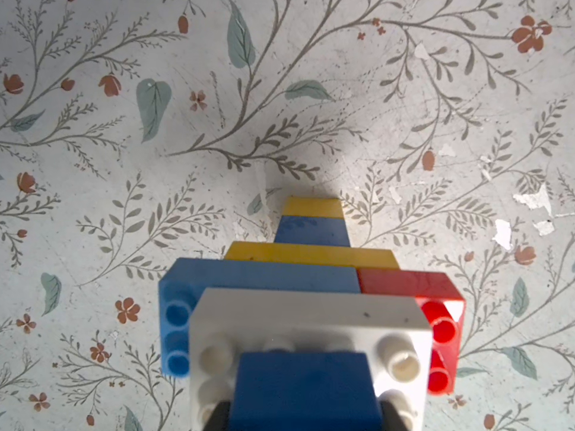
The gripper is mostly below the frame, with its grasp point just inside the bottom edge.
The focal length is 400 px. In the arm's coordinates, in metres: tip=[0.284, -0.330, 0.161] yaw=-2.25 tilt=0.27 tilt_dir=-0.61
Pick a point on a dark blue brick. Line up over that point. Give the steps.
Dark blue brick: pixel (305, 424)
Where the gripper would land: (299, 421)
Gap right in the image: about 0.001 m
Gap up in the image: about 0.013 m
Image right, in the arm's axes = (cos(yaw), sin(yaw)) = (cos(-2.25), sin(-2.25)) = (-0.628, -0.778)
Image up, in the arm's axes = (-sin(yaw), cos(yaw)) = (0.778, -0.628)
Move = gap right * image right + gap up * image up = 0.001 * (-0.628, -0.778) + 0.013 * (0.778, -0.628) = (0.009, -0.009) m
Target = tip + move = (0.284, -0.330) + (0.009, -0.009) = (0.293, -0.339) m
Length of the move = sqrt(0.009^2 + (-0.009)^2) = 0.013 m
Already lined up (within 0.02 m)? 0.013 < 0.02, so yes
